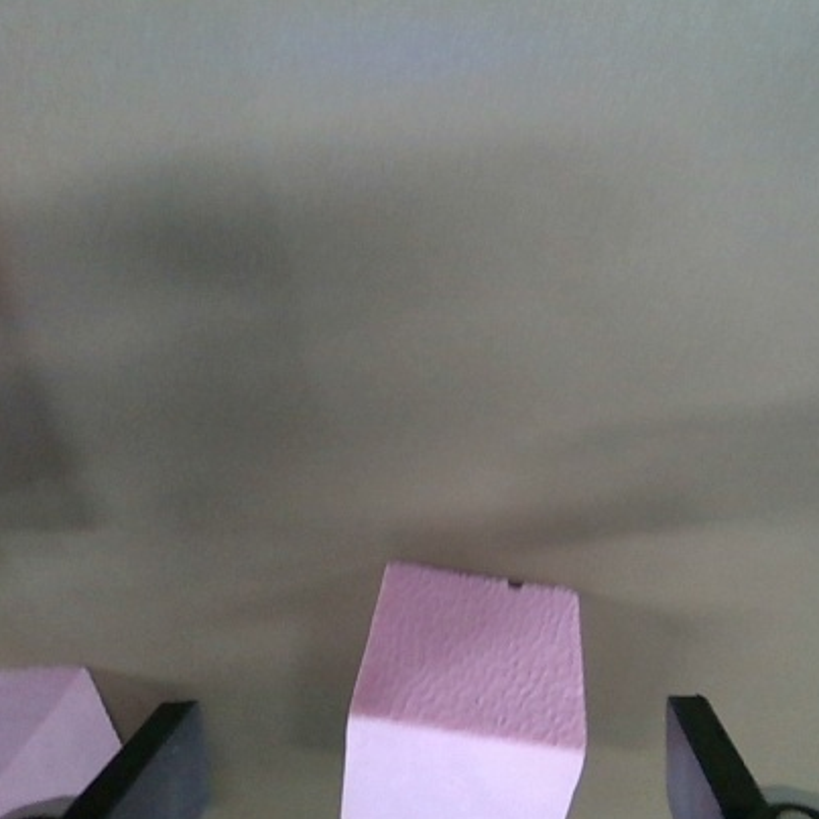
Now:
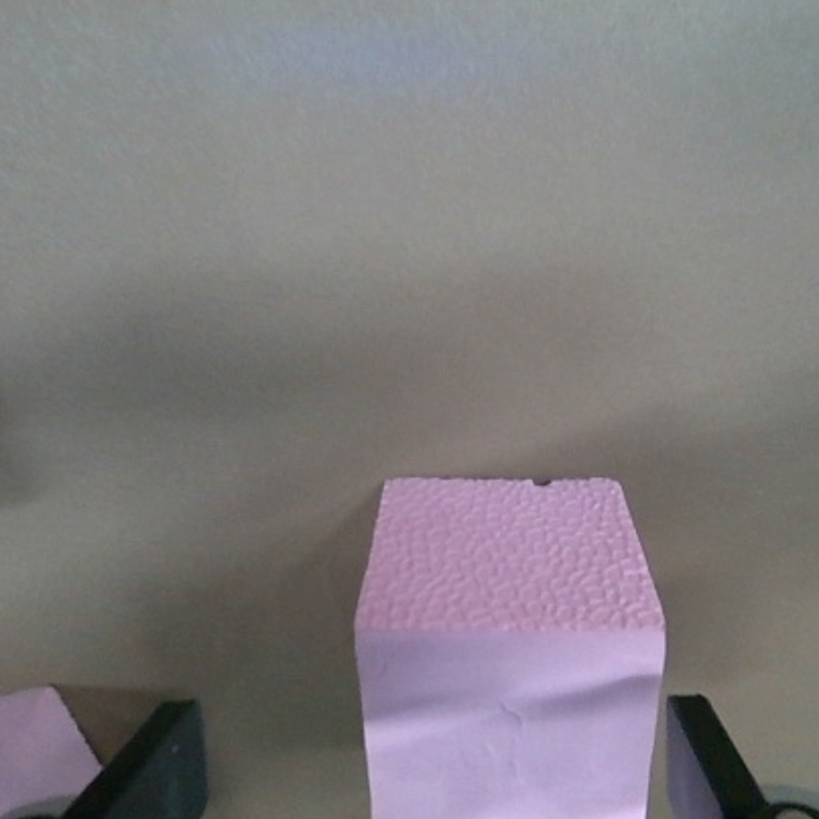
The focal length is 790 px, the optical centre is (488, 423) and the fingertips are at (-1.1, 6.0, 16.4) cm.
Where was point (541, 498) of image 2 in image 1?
[511, 603]
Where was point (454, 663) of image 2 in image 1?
[421, 751]
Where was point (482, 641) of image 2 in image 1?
[445, 739]
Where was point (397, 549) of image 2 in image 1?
[389, 640]
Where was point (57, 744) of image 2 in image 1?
[87, 720]
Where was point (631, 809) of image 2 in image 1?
out of view
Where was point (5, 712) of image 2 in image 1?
[44, 683]
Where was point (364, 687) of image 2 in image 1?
[350, 756]
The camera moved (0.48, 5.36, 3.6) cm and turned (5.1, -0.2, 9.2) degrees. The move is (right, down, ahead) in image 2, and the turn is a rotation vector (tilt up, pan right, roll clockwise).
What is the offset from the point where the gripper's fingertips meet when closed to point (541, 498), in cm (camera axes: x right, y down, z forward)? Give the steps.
Same point in image 1: (511, 603)
Lens distortion: small
Without the rotation = (511, 603) rotated by (-5.1, 0.2, -9.2) degrees = (549, 672)
Shift in y = 672 - 498 = 174 px
Pixels from centre = 672 - 423 = 249 px
Depth = (focal length * move down - pixels from centre * move ahead) / shift = (790 * 5.36 - 249 * 3.6) / 174 = (4234.4 - 896.4) / 174 = 3338 / 174 = 19.2 cm
Right of the camera = (x - centre x) * depth / focal length = (541 - 488) * 19.2 / 790 = 1.3 cm
Down from the camera = (y - centre y) * depth / focal length = (498 - 423) * 19.2 / 790 = 1.8 cm
Offset = (right, down, depth) - fingertips = (1.3, 1.8, 19.2) - (-1.1, 6.0, 16.4) = (2.4, -4.2, 2.8) cm
Would the fingertips close on that exact spot? no
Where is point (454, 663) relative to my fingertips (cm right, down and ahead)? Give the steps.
Same point in image 1: (421, 751)
Lens distortion: small
Without the rotation = (421, 751) rotated by (-5.1, 0.2, -9.2) degrees = (482, 843)
Shift in y = 843 - 663 = 180 px
Pixels from centre = 843 - 423 = 420 px
Depth = (focal length * move down - pixels from centre * move ahead) / shift = (790 * 5.36 - 420 * 3.6) / 180 = (4234.4 - 1512) / 180 = 2722.4 / 180 = 15.1 cm
Right of the camera = (x - centre x) * depth / focal length = (454 - 488) * 15.1 / 790 = -0.6 cm
Down from the camera = (y - centre y) * depth / focal length = (663 - 423) * 15.1 / 790 = 4.6 cm
Offset = (right, down, depth) - fingertips = (-0.6, 4.6, 15.1) - (-1.1, 6.0, 16.4) = (0.5, -1.4, -1.3) cm
Would the fingertips close on that exact spot? maybe
